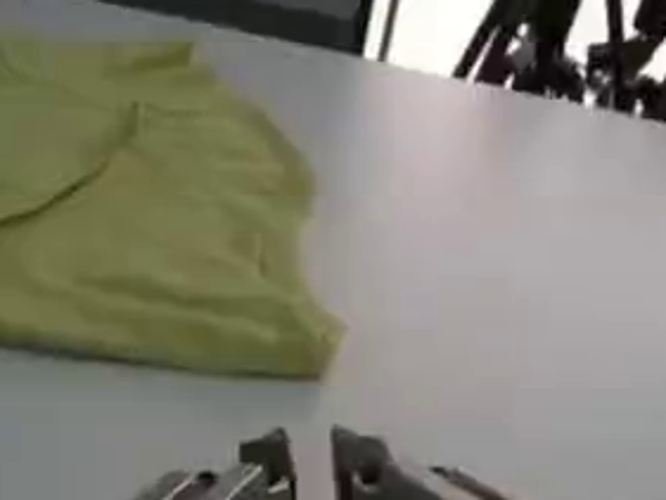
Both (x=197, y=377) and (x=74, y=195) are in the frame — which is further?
(x=74, y=195)

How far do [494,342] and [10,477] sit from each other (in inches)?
8.36

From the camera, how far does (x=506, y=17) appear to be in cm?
113.9

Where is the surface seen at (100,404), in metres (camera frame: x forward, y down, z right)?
(0.287, 0.057, -0.087)

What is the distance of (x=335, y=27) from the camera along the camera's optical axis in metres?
1.38

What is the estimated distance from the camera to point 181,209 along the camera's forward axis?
0.41 m

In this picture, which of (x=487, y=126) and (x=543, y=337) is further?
(x=487, y=126)

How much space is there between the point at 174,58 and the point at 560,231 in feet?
1.00

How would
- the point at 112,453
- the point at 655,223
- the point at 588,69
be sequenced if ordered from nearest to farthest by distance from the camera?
1. the point at 112,453
2. the point at 655,223
3. the point at 588,69

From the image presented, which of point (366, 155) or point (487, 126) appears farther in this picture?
point (487, 126)

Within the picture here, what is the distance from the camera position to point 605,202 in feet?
1.64

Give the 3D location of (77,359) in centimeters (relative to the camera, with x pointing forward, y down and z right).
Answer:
(30.5, 4.3, -10.2)

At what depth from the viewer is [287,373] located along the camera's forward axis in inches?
12.44

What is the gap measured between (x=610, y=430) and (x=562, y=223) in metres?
0.17

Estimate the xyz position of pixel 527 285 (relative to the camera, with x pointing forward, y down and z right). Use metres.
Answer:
(0.404, 0.018, 0.098)

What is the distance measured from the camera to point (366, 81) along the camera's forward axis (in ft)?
2.01

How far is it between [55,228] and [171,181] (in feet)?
0.26

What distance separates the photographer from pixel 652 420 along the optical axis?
1.087 ft

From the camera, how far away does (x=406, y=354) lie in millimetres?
342

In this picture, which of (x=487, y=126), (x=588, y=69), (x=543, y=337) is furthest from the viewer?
(x=588, y=69)

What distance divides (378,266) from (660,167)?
274 millimetres

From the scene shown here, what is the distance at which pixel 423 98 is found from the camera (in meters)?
0.60

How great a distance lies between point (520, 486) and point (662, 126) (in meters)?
0.44
